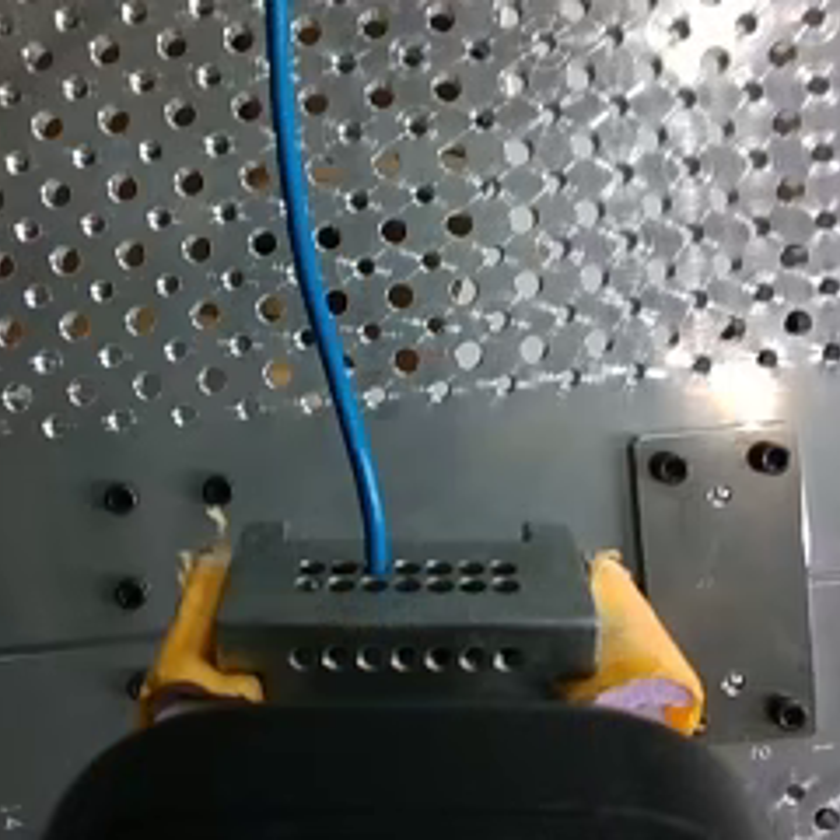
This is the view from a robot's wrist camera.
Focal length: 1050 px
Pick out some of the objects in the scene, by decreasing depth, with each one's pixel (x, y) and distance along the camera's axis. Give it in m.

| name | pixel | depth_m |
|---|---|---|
| black screw | [131, 593] | 0.331 |
| black screw | [785, 712] | 0.329 |
| black screw | [117, 498] | 0.327 |
| black screw | [215, 491] | 0.327 |
| metal plate | [719, 512] | 0.324 |
| black screw | [666, 467] | 0.322 |
| black screw | [764, 456] | 0.317 |

